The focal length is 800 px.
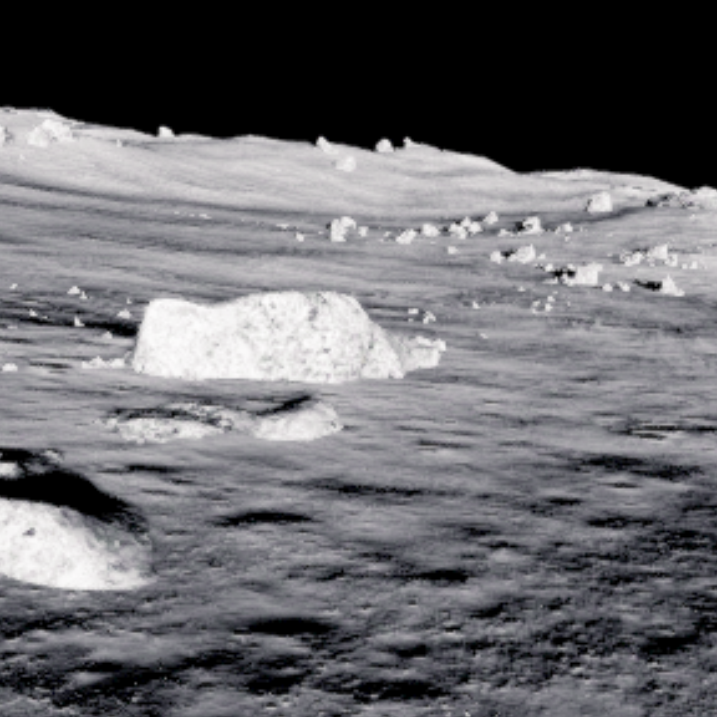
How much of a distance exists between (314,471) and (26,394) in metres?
6.44

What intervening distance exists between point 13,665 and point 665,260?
66.6m

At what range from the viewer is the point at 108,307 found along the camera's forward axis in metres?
27.7

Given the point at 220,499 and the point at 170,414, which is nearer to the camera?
the point at 220,499

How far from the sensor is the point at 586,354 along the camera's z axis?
2892 centimetres

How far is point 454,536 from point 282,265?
3479 cm

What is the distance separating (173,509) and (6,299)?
56.6 feet

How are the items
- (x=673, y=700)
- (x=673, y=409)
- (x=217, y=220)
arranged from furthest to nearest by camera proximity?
(x=217, y=220)
(x=673, y=409)
(x=673, y=700)

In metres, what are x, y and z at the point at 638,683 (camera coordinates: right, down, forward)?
(2.93, 3.42, 7.64)

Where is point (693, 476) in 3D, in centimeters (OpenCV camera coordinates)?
(698, 245, 1549)

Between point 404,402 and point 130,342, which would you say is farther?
point 130,342

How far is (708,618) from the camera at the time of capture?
9202mm

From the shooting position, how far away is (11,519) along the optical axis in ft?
32.8

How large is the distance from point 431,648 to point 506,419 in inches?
441

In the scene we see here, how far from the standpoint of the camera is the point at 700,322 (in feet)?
131

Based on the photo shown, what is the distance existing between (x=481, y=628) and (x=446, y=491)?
188 inches

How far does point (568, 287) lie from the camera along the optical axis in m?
50.7

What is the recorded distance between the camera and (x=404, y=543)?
11.1 meters

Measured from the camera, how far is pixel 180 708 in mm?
7151

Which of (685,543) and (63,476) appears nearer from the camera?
(685,543)

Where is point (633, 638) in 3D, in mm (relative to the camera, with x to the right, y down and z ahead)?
(3216, 3286, 8607)

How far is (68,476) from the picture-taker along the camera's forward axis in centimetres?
1288

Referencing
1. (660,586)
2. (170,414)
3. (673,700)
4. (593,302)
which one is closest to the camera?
(673,700)
